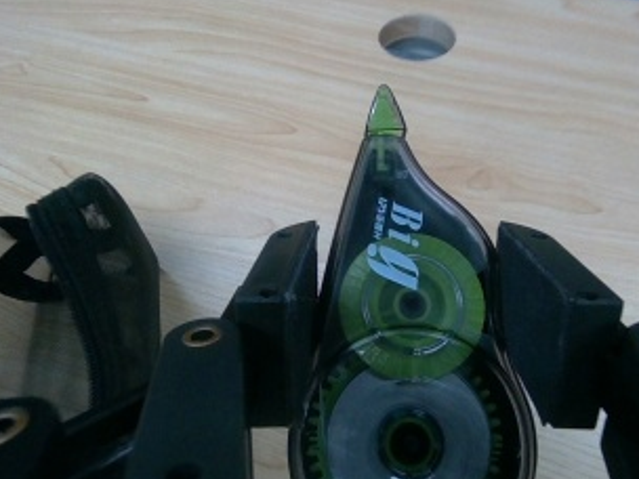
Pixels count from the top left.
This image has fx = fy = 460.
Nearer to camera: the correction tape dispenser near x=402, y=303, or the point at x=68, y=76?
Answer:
correction tape dispenser near x=402, y=303
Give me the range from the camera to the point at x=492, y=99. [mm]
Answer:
255
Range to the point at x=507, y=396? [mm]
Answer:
75
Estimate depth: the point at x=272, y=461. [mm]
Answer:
168
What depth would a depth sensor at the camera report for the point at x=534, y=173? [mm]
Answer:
224
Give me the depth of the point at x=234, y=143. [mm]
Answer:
258
